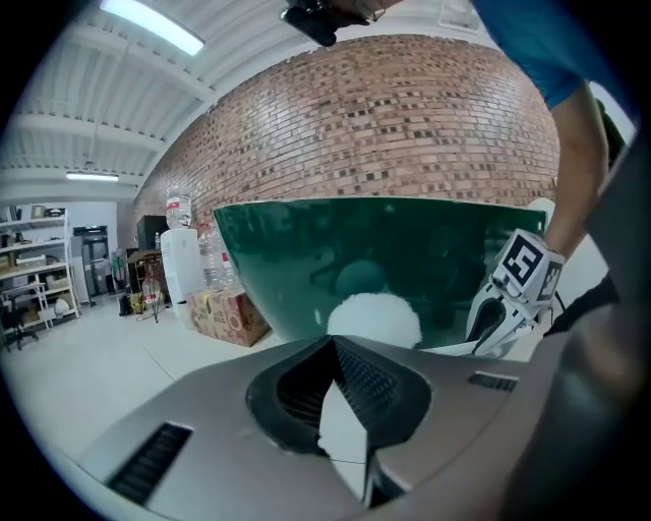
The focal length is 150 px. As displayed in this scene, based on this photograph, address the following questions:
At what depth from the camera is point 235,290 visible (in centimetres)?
81.4

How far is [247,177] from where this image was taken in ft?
3.587

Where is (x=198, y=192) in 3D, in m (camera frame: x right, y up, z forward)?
(-1.396, 0.668, 1.282)

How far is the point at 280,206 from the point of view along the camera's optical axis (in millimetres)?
272

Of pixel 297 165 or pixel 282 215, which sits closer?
pixel 282 215

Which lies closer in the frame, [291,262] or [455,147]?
[291,262]

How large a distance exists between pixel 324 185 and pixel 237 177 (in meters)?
0.810

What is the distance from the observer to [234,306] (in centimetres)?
71.4

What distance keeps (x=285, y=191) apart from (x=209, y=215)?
2.978ft

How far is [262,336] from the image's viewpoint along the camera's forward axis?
2.730ft

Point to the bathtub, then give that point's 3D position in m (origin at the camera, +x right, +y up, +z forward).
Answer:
(386, 253), at (0.102, 0.002, 0.266)

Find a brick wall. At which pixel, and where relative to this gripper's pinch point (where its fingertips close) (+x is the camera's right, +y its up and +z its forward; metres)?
[386,122], offset (0.365, 0.927, 0.677)

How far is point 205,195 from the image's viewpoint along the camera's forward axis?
4.109 feet

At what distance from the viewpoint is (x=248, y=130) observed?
1045mm

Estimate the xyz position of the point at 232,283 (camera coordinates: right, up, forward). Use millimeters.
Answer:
(-616, -181, 873)

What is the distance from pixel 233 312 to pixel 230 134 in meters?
1.590

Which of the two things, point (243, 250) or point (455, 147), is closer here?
point (243, 250)

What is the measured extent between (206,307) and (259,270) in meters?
0.835

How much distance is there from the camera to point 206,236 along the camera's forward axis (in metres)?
0.994
